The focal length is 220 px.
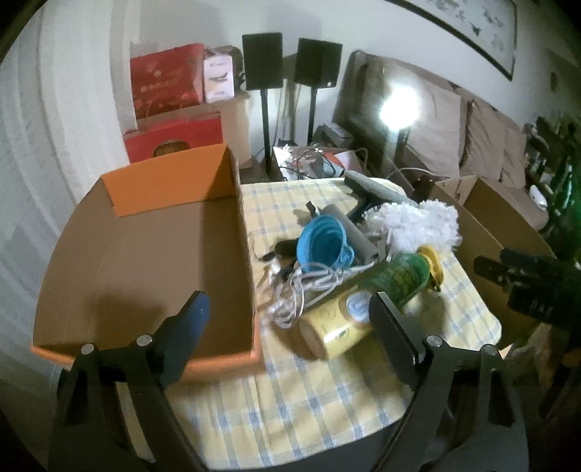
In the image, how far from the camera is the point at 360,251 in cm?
25.8

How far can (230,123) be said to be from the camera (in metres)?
0.638

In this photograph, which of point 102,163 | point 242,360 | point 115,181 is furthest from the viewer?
point 102,163

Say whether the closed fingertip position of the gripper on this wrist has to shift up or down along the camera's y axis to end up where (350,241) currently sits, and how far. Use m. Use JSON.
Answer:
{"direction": "up", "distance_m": 0.026}

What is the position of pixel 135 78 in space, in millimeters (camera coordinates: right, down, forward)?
(-445, -451, 415)

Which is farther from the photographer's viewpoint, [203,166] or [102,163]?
[102,163]

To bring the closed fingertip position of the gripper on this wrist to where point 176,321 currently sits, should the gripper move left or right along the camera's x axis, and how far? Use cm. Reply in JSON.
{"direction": "left", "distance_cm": 4.6}

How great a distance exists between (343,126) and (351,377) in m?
1.104

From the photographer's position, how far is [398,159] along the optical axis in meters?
0.613

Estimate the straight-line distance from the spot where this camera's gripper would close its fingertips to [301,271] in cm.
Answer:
11.5

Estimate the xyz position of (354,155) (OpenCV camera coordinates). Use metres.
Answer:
(0.265, -0.319, 0.837)

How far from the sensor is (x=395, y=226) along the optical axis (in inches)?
10.60

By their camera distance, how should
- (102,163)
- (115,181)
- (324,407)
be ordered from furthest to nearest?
(102,163) > (115,181) > (324,407)

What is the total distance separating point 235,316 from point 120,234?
9.86 inches

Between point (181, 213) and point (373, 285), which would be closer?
point (373, 285)

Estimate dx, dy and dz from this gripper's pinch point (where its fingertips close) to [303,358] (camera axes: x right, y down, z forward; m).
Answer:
(0.015, 0.089, 0.069)

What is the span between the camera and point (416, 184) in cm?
53.8

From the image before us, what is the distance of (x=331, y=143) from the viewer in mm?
1001

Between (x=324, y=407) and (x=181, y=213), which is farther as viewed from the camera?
(x=181, y=213)

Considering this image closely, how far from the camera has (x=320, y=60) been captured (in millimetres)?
677

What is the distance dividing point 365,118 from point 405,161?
40.4cm

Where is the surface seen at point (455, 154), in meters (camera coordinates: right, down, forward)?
(0.885, -0.426, 0.889)

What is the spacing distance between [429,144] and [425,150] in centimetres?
4.9

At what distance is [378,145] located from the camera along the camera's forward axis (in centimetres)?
71.6

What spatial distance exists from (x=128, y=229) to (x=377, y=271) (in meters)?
0.380

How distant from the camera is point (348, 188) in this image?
0.414 meters

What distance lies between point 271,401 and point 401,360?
0.156m
